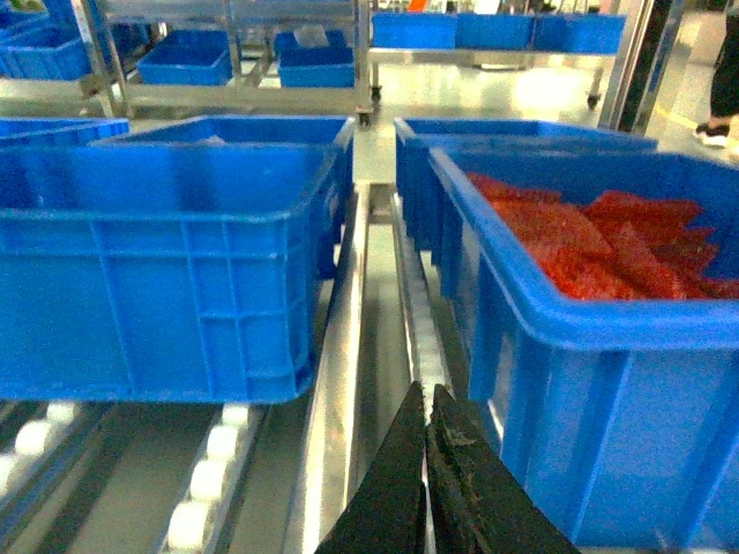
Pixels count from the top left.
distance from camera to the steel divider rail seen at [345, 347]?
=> 44.1 centimeters
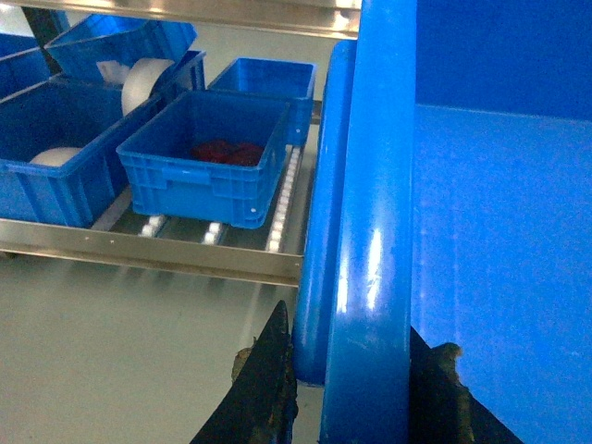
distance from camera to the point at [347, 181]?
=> 8.3 centimeters
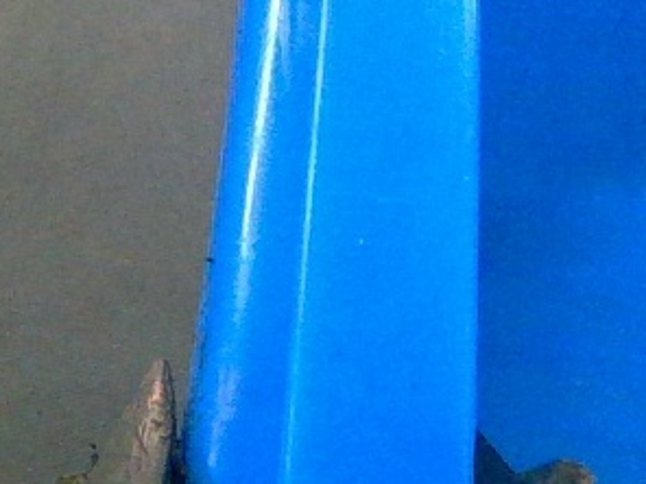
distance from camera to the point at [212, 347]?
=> 8.0 centimeters
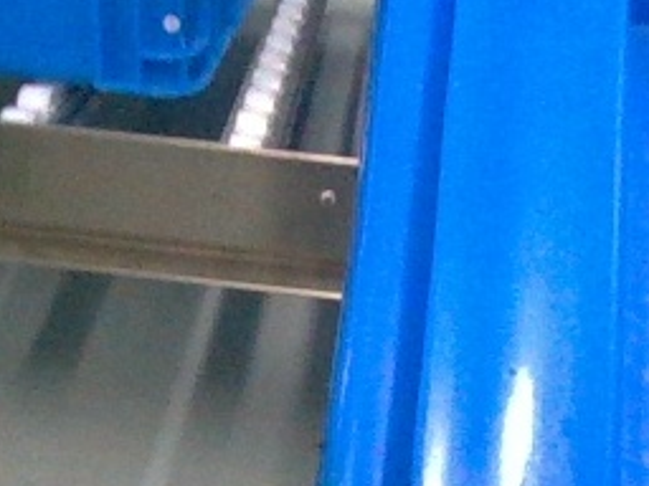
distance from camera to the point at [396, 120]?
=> 9.4 centimeters
